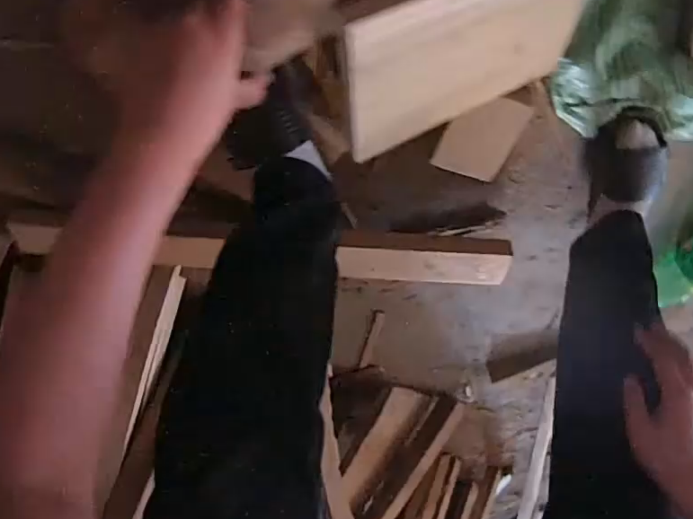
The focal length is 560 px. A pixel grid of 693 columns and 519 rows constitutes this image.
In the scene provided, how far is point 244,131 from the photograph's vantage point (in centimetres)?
64.4

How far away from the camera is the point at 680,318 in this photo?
111.4 cm

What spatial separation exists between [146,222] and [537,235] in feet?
2.287

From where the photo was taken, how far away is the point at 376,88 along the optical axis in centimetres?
47.2

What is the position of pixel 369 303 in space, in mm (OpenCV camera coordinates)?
(42, 81, 1016)

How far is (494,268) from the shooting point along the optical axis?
0.819 metres

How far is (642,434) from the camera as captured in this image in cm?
43.7

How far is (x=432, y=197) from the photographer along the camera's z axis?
796 millimetres

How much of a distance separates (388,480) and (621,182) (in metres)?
0.857

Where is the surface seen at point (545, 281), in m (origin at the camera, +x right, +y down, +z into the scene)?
(0.369, 0.044, 0.989)

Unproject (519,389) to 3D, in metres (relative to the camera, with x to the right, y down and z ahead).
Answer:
(0.424, 0.331, 1.315)

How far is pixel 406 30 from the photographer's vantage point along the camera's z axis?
1.360 ft

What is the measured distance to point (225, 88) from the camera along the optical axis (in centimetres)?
34.6

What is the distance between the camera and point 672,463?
0.405 meters

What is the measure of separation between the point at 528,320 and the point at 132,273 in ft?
3.021
